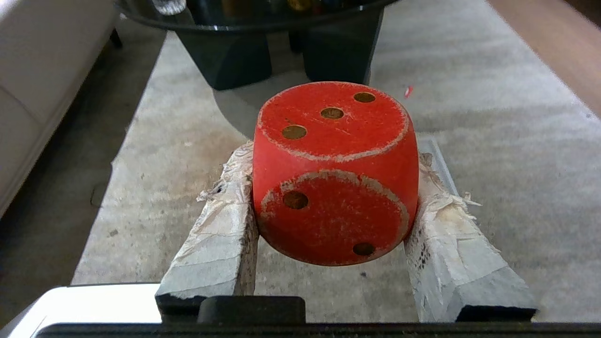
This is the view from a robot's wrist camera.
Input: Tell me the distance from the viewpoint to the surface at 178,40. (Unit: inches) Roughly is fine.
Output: 57 in.
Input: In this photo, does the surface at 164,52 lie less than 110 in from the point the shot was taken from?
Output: Yes.
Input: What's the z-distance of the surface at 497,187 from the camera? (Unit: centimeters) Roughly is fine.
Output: 82 cm.
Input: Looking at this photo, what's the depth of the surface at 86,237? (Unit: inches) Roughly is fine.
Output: 33 in.
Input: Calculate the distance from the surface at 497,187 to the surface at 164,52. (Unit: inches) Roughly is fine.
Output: 56 in.
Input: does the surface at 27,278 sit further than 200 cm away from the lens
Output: No.
